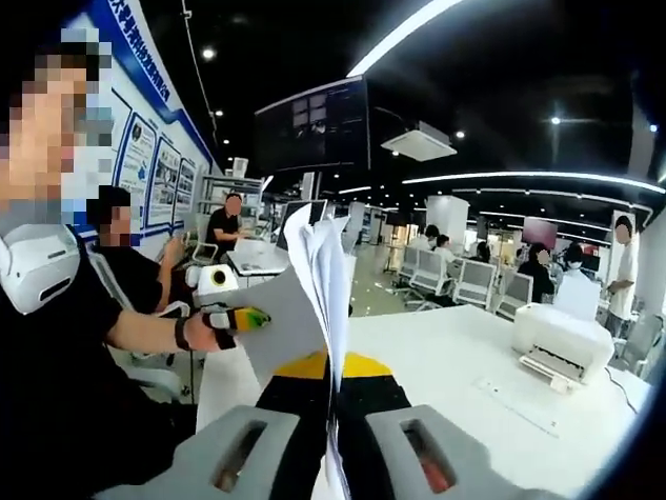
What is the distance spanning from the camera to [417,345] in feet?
1.880

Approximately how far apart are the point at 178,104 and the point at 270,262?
9.533ft

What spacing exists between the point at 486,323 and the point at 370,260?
4.852 m

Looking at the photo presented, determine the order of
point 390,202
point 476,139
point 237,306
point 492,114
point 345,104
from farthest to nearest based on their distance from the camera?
point 390,202 → point 476,139 → point 492,114 → point 345,104 → point 237,306

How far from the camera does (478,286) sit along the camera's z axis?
225.4 centimetres

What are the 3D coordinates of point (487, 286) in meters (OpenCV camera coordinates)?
(1.881, 0.442, 2.195)

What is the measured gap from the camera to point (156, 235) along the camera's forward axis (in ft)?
7.190

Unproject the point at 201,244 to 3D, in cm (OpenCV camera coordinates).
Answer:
(-156.8, -6.7, 231.5)

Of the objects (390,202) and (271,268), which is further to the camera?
(390,202)

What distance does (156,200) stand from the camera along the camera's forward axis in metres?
2.044

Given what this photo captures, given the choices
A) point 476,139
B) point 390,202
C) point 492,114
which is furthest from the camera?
point 390,202

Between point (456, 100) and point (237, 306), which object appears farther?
point (456, 100)

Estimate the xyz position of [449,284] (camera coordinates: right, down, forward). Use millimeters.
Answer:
(1596, 471, 2708)

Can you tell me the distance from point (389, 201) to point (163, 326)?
19.474 feet

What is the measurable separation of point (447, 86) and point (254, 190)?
4472 mm

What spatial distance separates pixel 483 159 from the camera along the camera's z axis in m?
3.253

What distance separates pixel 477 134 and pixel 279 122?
10.816 ft

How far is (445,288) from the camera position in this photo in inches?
107.29

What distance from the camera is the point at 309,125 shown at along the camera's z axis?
0.750 metres

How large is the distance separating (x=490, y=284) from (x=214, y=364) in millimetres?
2801

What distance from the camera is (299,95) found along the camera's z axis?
73.3 centimetres

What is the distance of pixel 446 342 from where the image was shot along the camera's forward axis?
0.596 metres

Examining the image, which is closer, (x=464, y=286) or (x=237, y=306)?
(x=237, y=306)
